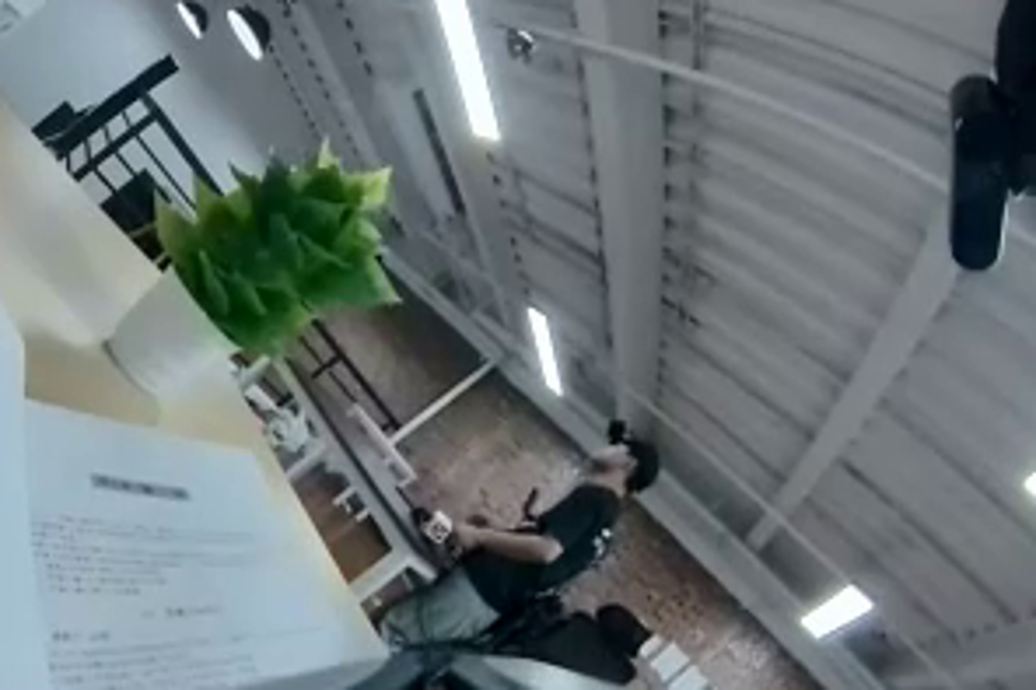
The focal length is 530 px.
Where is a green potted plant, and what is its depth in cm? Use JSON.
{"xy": [278, 253], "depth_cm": 45.2}
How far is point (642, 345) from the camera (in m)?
3.777
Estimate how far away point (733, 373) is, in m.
3.341
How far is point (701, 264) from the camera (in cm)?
297.0
